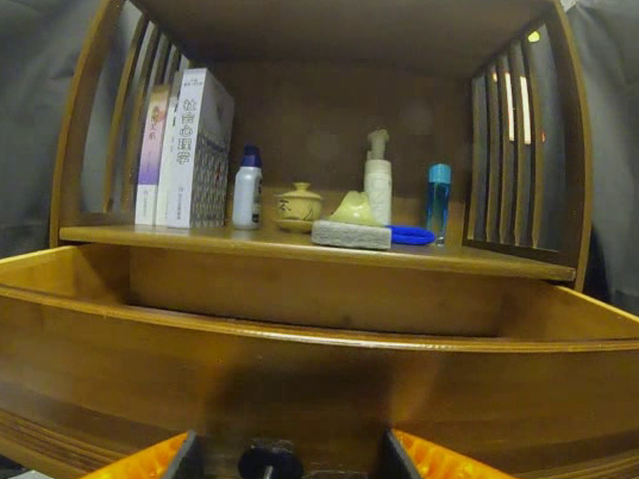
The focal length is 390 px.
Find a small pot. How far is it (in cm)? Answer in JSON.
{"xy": [300, 203], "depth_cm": 54.9}
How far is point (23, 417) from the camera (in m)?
0.159
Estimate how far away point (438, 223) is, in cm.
57.1
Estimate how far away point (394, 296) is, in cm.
44.7
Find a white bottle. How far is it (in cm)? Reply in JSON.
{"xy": [248, 176], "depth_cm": 53.8}
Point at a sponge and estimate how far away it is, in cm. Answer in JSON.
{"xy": [354, 236], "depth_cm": 33.5}
